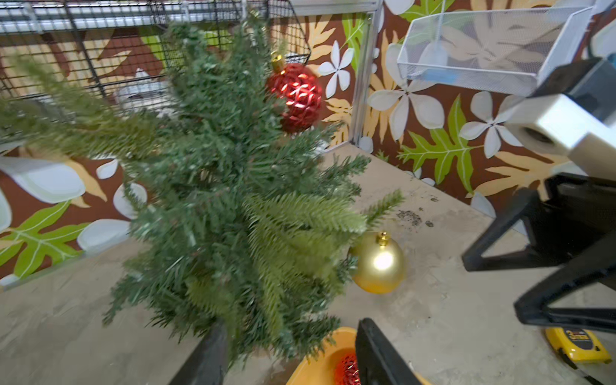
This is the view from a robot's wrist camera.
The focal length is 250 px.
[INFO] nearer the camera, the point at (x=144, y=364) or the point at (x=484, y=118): the point at (x=144, y=364)
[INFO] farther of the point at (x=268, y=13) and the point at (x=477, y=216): the point at (x=477, y=216)
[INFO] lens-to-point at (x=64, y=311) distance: 41cm
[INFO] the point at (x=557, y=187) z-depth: 22cm
